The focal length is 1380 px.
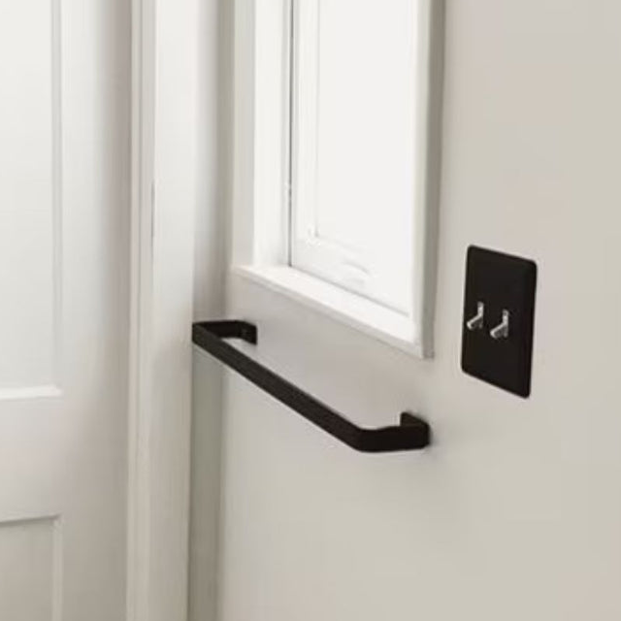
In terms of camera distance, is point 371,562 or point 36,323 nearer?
point 371,562

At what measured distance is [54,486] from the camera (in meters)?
1.82

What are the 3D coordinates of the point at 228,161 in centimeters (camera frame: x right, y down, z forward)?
(-10, -19, 172)

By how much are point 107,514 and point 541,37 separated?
1066 mm

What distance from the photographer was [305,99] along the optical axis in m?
1.61

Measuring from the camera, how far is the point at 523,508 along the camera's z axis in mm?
1085

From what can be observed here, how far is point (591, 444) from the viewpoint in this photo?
991mm

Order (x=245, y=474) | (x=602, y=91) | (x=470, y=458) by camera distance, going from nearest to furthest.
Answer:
(x=602, y=91), (x=470, y=458), (x=245, y=474)

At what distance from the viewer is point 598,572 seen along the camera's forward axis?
996 mm

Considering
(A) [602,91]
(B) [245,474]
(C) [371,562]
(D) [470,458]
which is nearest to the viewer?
(A) [602,91]

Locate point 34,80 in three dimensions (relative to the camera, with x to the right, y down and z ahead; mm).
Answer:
(-349, -291, 1713)

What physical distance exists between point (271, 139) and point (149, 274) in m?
0.25

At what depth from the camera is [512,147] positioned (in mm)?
1066

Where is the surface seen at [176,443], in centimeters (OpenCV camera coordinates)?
(-17, 17, 178)

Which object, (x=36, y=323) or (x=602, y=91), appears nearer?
(x=602, y=91)

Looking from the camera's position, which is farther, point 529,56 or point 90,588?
point 90,588

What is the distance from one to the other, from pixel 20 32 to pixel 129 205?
10.4 inches

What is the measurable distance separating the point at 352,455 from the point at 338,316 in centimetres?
14

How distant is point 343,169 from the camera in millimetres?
1576

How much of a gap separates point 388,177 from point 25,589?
0.79 m

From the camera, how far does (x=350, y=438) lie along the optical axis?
4.06 feet

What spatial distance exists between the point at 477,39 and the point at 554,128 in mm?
135

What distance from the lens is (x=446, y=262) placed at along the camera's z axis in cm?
118
